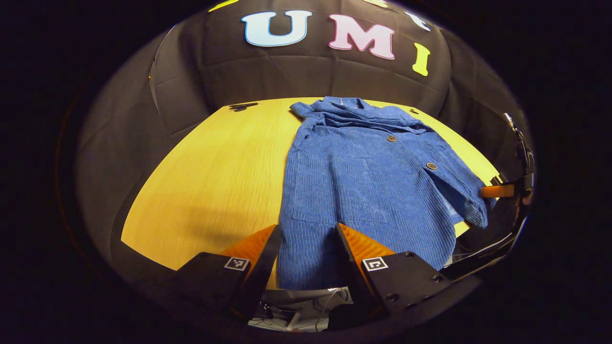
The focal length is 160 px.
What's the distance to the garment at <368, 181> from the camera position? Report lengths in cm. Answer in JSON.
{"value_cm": 21.6}
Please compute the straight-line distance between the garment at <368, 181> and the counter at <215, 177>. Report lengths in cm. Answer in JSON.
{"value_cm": 25.3}
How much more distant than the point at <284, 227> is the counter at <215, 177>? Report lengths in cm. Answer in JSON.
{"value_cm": 7.1}
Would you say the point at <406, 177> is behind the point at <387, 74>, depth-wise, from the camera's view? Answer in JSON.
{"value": false}
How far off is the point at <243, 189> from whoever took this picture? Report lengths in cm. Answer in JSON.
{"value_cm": 21.4}
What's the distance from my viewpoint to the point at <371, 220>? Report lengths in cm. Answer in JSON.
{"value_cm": 16.6}
